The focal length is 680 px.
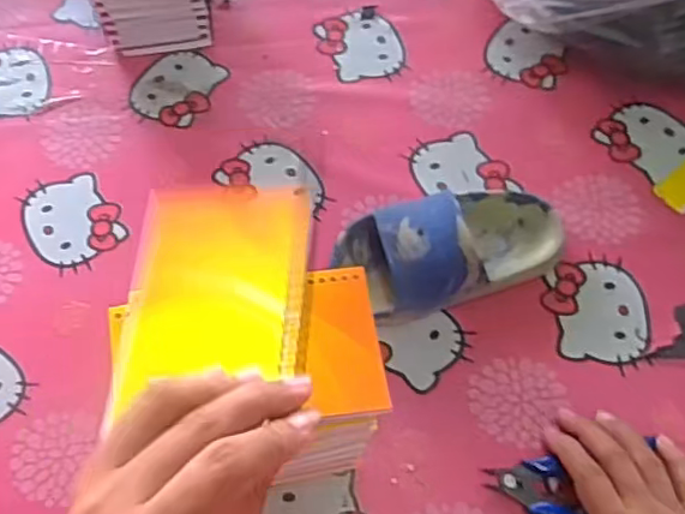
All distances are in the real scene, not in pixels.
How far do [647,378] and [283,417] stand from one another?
35.2 centimetres

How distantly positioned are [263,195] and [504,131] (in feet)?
0.701

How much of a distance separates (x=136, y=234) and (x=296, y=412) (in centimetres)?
31.9

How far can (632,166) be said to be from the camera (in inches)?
23.34

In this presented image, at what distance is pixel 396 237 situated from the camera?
0.498 m

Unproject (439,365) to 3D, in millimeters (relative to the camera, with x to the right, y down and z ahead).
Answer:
(68, 78, 505)

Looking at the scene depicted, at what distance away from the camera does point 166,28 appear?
0.582 metres

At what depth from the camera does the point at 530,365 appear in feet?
1.676

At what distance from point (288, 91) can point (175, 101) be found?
0.100m

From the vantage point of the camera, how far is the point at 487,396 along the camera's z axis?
0.499 m

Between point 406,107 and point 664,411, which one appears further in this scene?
point 406,107

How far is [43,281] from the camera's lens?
50.8cm

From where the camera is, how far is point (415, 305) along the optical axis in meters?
0.498

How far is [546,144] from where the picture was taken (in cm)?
59.4

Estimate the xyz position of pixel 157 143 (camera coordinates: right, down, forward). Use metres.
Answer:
(-0.158, -0.097, 0.564)

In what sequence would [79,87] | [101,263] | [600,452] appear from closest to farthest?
[600,452]
[101,263]
[79,87]

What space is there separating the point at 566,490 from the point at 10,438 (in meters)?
0.377

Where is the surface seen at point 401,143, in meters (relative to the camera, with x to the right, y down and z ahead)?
(0.049, -0.096, 0.584)

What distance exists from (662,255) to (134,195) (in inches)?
16.41

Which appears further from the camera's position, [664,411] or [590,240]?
[590,240]

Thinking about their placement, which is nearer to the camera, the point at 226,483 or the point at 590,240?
the point at 226,483

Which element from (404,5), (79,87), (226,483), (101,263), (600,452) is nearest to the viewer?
(226,483)

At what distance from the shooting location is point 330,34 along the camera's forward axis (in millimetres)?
627
